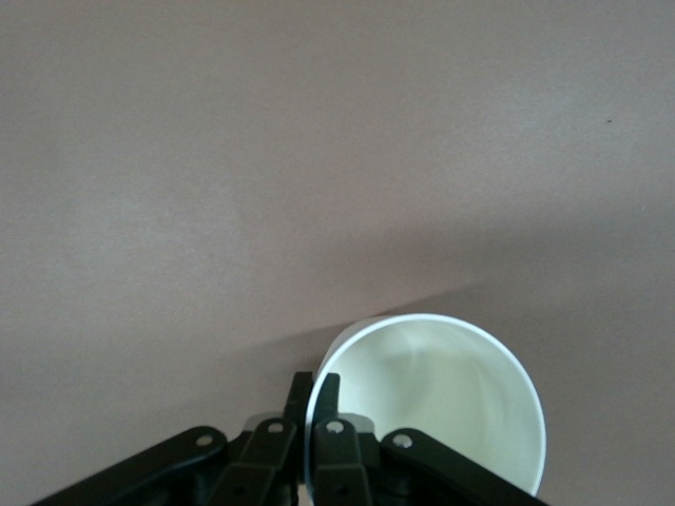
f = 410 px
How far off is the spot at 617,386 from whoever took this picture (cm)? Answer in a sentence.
Along the camera's viewing axis, the spot at 617,386 is 22.0 cm out.
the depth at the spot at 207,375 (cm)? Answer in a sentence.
Along the camera's viewing axis, the spot at 207,375 is 21.3 cm out.
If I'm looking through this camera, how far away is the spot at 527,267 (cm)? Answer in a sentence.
The estimated depth of the spot at 527,267 from the camera is 21.6 cm.
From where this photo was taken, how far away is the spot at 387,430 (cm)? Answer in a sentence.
The spot at 387,430 lies at roughly 20.9 cm from the camera.
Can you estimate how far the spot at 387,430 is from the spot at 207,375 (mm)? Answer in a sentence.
The distance of the spot at 207,375 from the spot at 387,430 is about 98 mm.
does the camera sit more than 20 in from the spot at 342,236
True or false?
false
